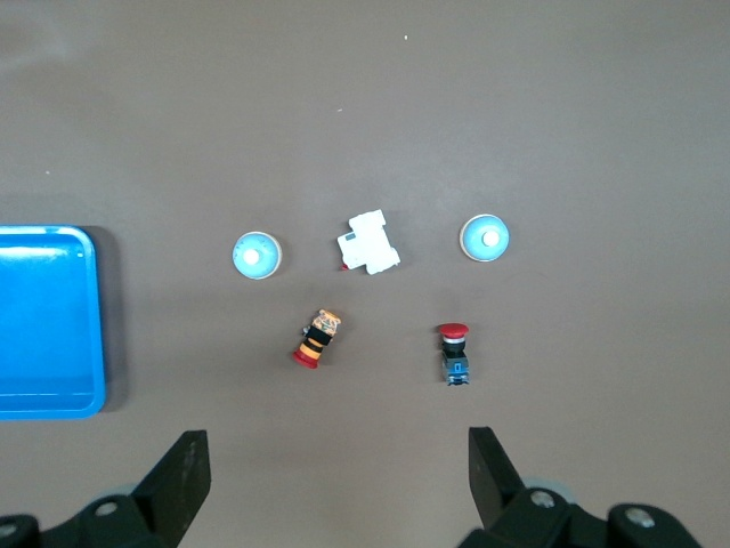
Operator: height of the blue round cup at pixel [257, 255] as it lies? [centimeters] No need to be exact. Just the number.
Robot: 4
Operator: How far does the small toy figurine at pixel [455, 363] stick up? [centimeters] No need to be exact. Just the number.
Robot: 4
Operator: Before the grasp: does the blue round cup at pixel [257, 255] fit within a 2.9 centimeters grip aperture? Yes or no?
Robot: no
